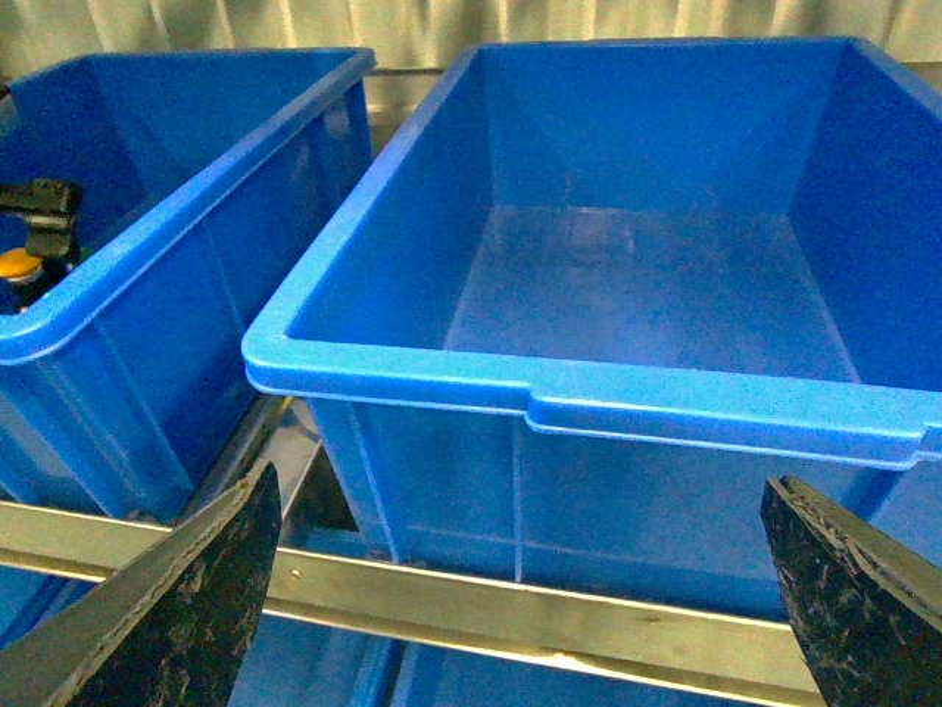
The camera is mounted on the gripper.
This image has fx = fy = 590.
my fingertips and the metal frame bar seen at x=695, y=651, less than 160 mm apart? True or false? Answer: false
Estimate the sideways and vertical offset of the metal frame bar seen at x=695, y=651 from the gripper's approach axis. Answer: right by 107 mm / down by 208 mm
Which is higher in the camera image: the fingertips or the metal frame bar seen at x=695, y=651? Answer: the fingertips
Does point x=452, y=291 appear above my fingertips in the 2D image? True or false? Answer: true
